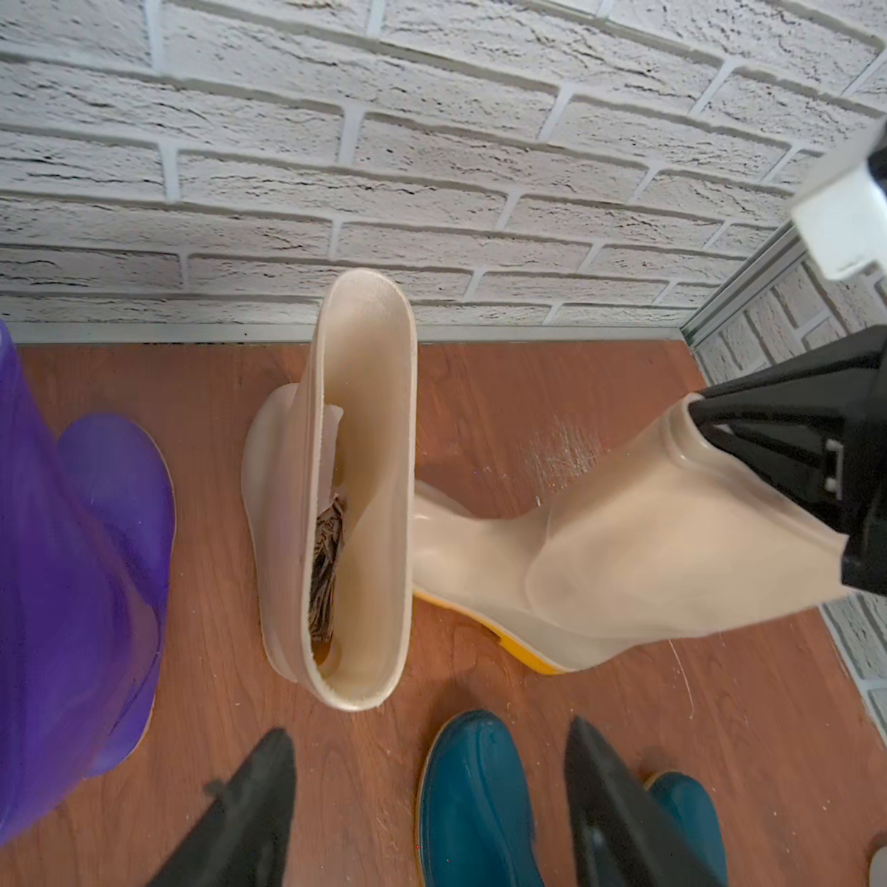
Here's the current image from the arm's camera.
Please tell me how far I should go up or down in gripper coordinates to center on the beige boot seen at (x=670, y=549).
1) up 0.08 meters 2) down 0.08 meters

2

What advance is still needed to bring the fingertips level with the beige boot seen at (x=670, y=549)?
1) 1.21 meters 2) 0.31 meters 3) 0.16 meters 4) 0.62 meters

3

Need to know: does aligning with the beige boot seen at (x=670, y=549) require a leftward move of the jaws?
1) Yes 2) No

2

